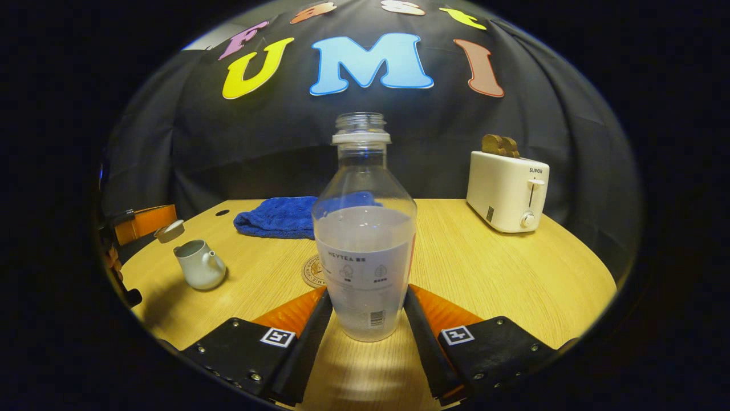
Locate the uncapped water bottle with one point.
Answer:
(365, 251)

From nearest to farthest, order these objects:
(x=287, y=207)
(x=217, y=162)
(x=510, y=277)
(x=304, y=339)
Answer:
(x=304, y=339) < (x=510, y=277) < (x=287, y=207) < (x=217, y=162)

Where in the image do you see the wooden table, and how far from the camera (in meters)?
(501,274), 0.184 meters

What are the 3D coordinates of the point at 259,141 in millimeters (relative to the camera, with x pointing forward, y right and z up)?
(530, -387, 286)

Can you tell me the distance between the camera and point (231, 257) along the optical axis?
27.1 cm

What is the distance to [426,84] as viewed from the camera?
0.39 metres

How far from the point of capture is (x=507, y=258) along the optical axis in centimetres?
21.3

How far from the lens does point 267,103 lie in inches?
18.15

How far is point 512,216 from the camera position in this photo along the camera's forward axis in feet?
0.83

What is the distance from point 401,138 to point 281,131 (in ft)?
1.28

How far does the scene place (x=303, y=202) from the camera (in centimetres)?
44.1

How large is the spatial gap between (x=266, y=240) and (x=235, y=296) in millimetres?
184

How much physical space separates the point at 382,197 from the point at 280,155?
0.59m

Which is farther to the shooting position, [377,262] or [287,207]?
[287,207]

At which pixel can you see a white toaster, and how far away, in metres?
(506,191), 0.253 metres

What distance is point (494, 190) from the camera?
288 millimetres

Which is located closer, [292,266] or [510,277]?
[510,277]

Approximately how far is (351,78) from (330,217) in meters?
0.56

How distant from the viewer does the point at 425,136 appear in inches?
18.16

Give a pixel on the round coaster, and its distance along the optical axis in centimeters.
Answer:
(312,273), 23.4 centimeters

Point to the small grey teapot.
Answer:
[197, 266]

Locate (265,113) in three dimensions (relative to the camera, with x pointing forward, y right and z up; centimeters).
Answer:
(48.1, -35.8, 38.9)
